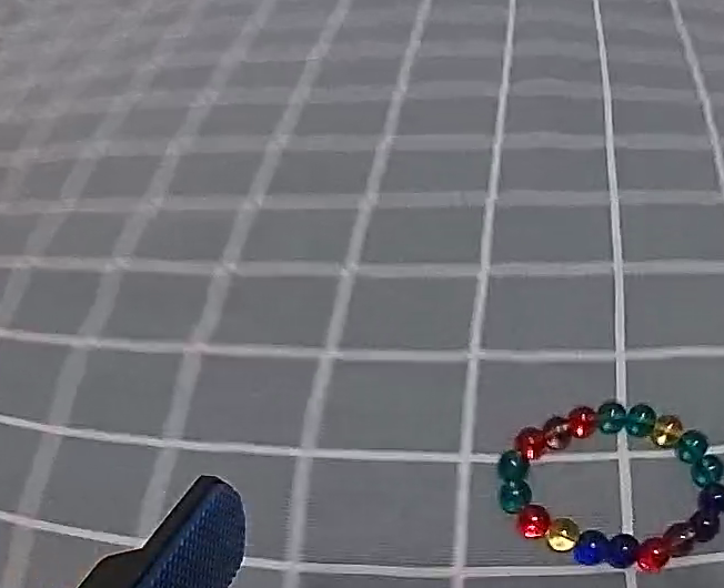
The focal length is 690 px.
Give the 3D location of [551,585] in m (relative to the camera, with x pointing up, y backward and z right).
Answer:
(-0.084, -0.177, 0.051)

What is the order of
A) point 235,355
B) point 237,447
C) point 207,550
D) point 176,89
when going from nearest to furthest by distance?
point 207,550 → point 237,447 → point 235,355 → point 176,89

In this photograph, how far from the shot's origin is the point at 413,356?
0.759ft

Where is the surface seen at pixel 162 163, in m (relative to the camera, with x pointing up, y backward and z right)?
(0.061, -0.314, -0.097)

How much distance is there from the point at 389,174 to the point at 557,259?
0.083 meters

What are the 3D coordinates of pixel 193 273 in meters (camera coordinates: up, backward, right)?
(0.008, -0.270, -0.068)

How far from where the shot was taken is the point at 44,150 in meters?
0.339

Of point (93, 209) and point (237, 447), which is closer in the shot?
point (237, 447)

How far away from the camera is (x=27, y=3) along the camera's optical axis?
470 mm

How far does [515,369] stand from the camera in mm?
222

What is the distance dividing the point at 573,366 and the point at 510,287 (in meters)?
0.039

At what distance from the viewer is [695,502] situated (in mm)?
183

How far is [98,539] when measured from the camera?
20.6 cm

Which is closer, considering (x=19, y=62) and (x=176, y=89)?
(x=176, y=89)

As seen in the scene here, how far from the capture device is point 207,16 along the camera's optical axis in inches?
15.80

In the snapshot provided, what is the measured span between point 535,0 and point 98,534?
13.86 inches

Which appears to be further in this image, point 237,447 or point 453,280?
point 453,280

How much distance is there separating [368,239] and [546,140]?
0.309 ft

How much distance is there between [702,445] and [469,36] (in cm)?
25.2

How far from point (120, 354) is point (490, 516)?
0.488 feet

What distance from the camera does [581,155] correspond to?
281 millimetres

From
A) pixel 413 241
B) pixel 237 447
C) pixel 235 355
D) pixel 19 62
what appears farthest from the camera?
pixel 19 62

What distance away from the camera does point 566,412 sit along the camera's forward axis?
8.27 inches
